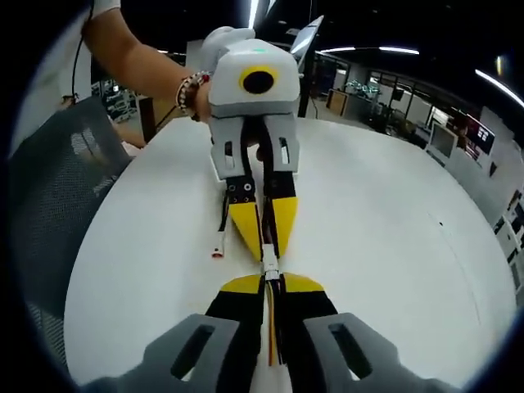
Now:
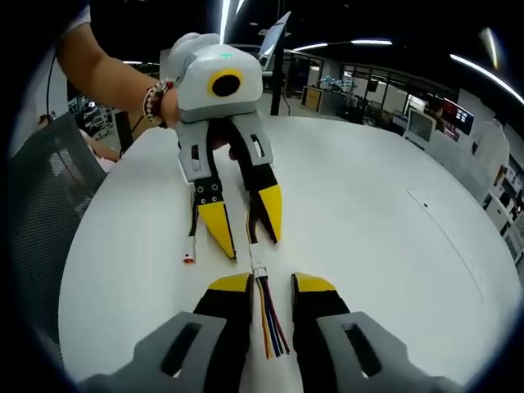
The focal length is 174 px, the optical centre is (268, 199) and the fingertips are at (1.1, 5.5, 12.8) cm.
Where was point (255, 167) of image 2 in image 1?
[277, 172]
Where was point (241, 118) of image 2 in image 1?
[274, 118]
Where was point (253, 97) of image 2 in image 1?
[287, 97]
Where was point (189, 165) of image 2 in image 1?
[222, 162]
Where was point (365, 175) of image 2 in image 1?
[385, 186]
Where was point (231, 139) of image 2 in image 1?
[260, 139]
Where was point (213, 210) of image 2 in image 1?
[243, 209]
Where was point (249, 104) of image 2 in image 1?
[282, 104]
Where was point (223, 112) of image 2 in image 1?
[255, 110]
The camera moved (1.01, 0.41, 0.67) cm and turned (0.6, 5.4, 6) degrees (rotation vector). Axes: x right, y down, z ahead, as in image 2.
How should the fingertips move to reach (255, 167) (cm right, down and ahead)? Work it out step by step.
In image 1: (277, 172)
Lens distortion: small
Without the rotation = (277, 172) rotated by (-0.6, -5.4, -6) degrees = (258, 174)
Shift in y = 174 − 167 = 7 px, too small to triangulate
Depth ≈ 15.3 cm
Right of the camera = (x − centre x) × depth / focal length = (255 − 268) × 15.3 / 174 = -1.1 cm
Down from the camera = (y − centre y) × depth / focal length = (167 − 199) × 15.3 / 174 = -2.8 cm
From the fingertips = (right, down, depth) − fingertips = (-1.1, -2.8, 15.3) − (1.1, 5.5, 12.8) = (-2.2, -8.3, 2.5) cm
Between the fingers? no
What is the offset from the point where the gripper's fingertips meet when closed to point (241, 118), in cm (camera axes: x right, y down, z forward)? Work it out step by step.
In image 1: (274, 118)
Lens distortion: too large to triangulate
Depth ≈ 15.6 cm
Right of the camera ≈ -2.6 cm
Down from the camera ≈ -8.0 cm
From the fingertips = (right, down, depth) − fingertips = (-2.6, -8.0, 15.6) − (1.1, 5.5, 12.8) = (-3.7, -13.5, 2.8) cm
Between the fingers? no
